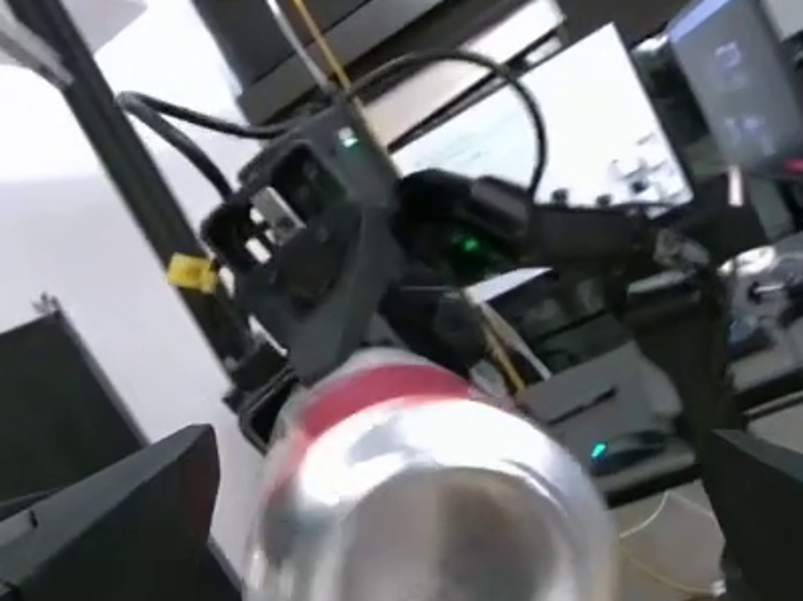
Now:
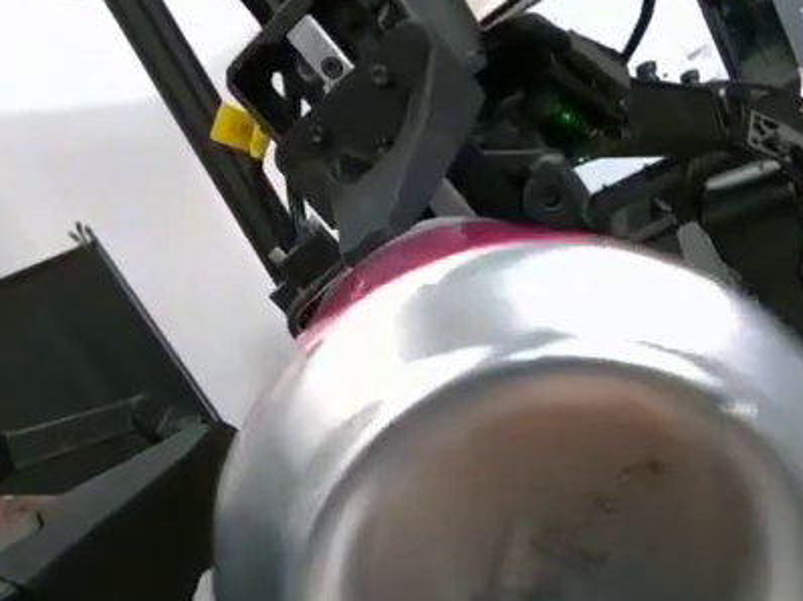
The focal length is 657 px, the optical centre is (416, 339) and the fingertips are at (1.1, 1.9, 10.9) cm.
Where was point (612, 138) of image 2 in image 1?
[512, 261]
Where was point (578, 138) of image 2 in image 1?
[482, 262]
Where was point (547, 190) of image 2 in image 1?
[451, 319]
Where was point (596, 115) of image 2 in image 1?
[498, 243]
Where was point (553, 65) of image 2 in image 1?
[456, 208]
